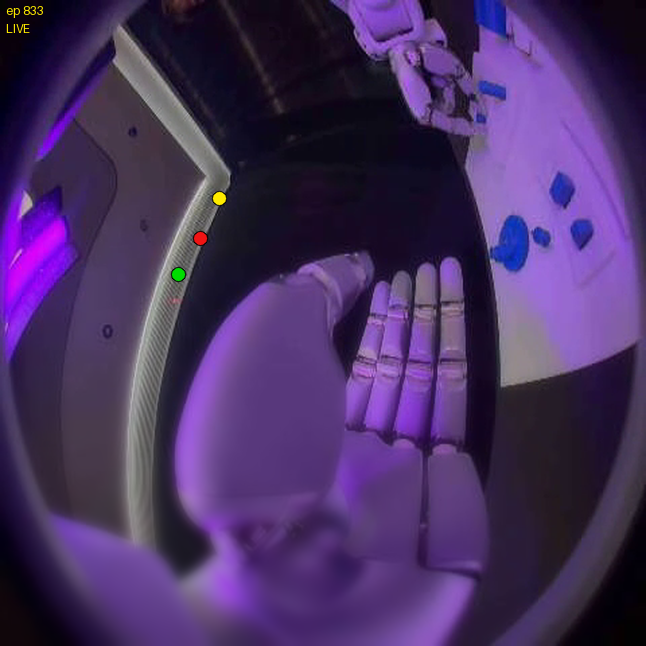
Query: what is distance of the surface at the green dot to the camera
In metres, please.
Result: 1.13
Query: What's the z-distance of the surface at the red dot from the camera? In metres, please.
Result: 1.24
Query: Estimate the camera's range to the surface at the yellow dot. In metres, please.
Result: 1.32
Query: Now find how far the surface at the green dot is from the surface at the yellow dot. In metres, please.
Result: 0.64
